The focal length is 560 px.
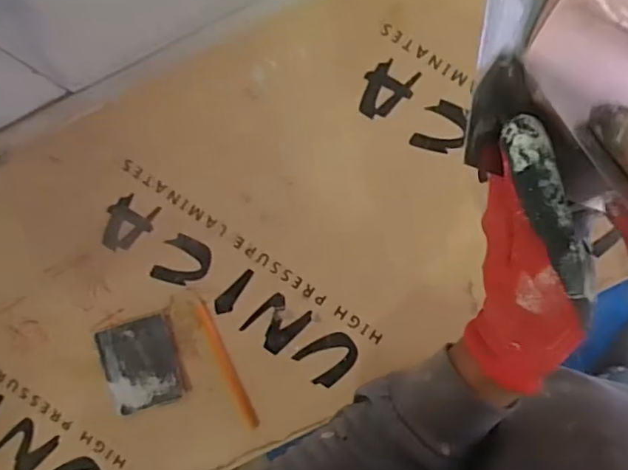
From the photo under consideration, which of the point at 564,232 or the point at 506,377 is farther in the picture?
the point at 506,377

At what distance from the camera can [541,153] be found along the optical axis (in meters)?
0.240

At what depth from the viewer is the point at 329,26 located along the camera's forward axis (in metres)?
0.612

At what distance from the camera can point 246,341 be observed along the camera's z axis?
1.946ft

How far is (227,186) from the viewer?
619 millimetres

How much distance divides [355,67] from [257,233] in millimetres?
194

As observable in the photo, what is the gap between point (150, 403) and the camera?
0.607 metres

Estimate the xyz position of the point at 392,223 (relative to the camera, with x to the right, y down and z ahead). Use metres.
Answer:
(0.085, -0.011, 0.592)

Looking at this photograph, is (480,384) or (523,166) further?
(480,384)

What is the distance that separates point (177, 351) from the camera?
2.005 ft

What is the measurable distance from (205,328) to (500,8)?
45.1cm

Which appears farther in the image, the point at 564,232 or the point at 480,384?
the point at 480,384

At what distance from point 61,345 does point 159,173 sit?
0.208m

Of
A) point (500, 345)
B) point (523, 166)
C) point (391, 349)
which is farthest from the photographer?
point (391, 349)

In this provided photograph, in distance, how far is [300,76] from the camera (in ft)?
2.013

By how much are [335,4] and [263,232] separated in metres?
0.238

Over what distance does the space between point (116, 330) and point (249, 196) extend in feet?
0.635

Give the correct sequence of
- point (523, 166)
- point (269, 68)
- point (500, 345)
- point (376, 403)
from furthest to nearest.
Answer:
point (269, 68) → point (376, 403) → point (500, 345) → point (523, 166)

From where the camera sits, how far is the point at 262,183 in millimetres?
609

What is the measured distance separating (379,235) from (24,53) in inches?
14.40

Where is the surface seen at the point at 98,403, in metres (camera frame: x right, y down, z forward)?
(-0.217, 0.178, 0.619)

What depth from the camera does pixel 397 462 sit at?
312 millimetres

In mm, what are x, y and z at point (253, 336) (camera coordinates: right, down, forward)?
(-59, 106, 592)
